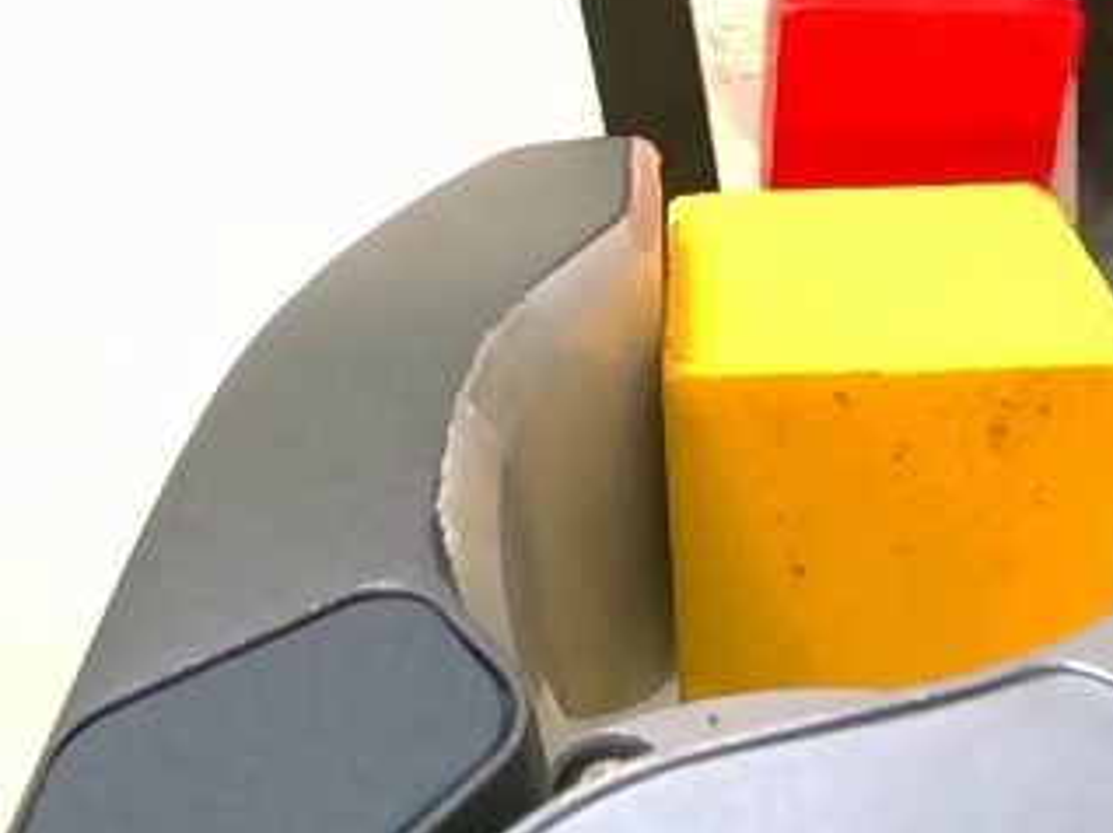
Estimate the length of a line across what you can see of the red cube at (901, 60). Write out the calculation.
Real span ≈ 4.2 cm
Endpoints: (773, 57), (1077, 66)
Span in pixels = √((1077 − 773)² + (66 − 57)²) = 304 px
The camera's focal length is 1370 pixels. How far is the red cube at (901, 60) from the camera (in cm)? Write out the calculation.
Depth = focal length × real span / span in pixels = 1370 × 4.2 / 304 = 18.9 cm
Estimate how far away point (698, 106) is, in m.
0.234
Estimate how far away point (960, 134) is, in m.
0.192
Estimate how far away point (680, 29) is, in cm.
22.8
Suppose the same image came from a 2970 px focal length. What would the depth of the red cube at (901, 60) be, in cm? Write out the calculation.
Depth = focal length × real span / span in pixels = 2970 × 4.2 / 304 = 41.0 cm
